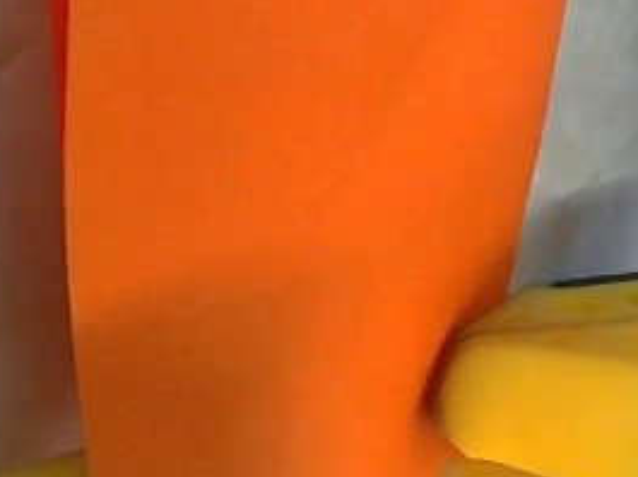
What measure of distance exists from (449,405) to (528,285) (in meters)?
0.037

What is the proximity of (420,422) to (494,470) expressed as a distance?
56 mm

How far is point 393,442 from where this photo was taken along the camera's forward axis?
13.9cm

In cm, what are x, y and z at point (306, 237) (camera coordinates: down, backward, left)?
(0.0, -10.4, 0.1)

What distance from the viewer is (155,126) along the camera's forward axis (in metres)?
0.082

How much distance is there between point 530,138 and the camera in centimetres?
14.4

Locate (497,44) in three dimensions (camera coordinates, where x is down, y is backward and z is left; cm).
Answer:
(-2.5, -12.4, -2.3)

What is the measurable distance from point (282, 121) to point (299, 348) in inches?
1.17

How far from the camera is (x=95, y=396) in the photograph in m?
0.088

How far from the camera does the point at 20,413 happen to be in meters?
0.091

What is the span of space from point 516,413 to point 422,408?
0.014 meters

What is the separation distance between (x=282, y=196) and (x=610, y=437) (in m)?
0.061

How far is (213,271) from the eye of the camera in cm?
9.4

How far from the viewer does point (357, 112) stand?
103 millimetres

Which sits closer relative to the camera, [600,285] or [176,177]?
[176,177]

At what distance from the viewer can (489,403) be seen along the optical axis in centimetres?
13.9

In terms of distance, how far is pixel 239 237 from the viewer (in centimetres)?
9.5

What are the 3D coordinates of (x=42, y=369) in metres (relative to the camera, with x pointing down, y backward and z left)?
(0.013, -0.091, 0.027)
